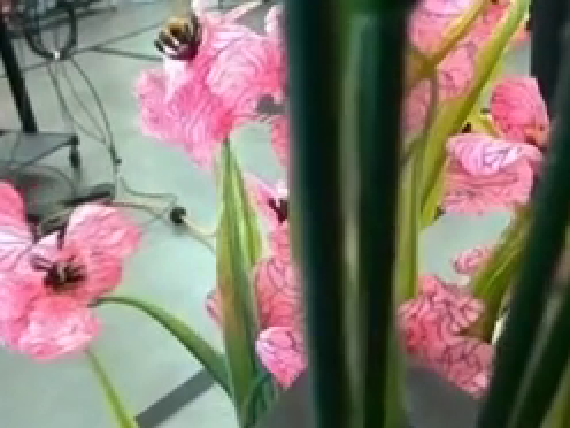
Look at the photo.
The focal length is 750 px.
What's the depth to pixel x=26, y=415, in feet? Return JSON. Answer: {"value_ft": 6.2}
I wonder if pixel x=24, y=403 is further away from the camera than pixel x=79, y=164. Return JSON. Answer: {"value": false}
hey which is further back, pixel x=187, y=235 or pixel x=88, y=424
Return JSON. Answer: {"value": "pixel x=187, y=235"}
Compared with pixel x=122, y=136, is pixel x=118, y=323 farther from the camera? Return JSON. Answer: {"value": false}
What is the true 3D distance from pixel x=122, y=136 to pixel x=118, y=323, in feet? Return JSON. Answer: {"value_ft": 5.1}
